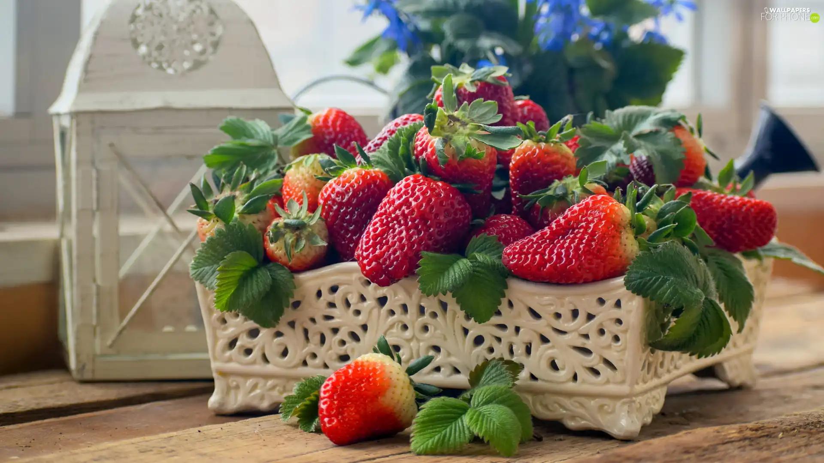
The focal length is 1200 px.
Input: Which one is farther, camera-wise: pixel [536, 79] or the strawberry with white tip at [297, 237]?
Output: pixel [536, 79]
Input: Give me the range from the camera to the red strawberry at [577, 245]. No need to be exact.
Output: 17 in
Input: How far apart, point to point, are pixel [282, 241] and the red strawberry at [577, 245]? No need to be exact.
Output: 5 in
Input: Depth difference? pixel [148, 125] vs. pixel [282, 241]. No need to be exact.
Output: 3 in
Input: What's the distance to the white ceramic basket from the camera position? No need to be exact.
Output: 18 in
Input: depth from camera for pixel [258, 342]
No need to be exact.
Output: 19 in
